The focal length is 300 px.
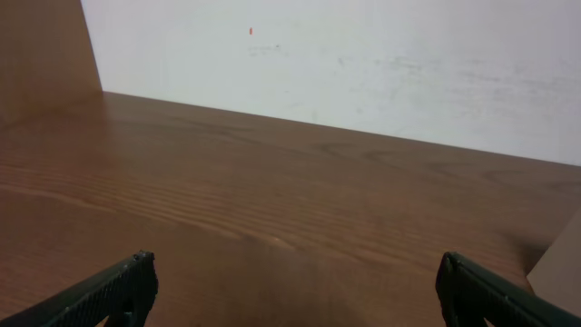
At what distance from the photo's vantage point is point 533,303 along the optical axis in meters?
0.062

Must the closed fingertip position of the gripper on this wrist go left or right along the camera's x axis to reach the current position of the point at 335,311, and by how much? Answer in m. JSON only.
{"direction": "right", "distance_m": 0.039}

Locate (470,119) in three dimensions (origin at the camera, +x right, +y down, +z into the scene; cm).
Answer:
(34.1, -8.6, 56.2)

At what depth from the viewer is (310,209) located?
0.385 meters

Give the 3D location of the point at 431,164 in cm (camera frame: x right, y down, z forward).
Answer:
(24.5, 0.1, 52.0)

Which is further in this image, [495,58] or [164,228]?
[495,58]

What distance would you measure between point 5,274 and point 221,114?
1.386 feet

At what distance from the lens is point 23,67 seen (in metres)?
0.508

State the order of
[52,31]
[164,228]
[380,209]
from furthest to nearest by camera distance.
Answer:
[52,31] > [380,209] > [164,228]

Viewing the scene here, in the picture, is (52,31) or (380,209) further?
(52,31)

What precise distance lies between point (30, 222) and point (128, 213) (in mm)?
99

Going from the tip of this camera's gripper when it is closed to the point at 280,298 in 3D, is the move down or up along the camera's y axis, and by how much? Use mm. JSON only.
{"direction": "down", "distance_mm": 90}

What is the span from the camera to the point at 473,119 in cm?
56.1

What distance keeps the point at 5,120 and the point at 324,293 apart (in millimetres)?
596

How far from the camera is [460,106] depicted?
0.554 m

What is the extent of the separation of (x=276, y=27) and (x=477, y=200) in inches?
17.63

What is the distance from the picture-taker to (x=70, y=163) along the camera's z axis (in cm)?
42.3

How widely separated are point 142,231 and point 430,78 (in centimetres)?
52.4

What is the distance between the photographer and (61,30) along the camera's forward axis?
1.843ft

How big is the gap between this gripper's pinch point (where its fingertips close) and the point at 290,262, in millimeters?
222

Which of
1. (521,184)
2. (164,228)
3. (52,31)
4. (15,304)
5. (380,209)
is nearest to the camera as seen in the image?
(15,304)

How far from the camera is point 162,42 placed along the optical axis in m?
0.597

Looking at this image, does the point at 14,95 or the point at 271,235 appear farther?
the point at 14,95

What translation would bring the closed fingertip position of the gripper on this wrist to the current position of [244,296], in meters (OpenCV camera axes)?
(-0.043, 0.087, 0.173)

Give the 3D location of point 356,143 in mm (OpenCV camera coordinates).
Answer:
(121, -40, 563)

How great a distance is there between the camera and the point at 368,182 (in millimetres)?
452

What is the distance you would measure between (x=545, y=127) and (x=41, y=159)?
85.1 cm
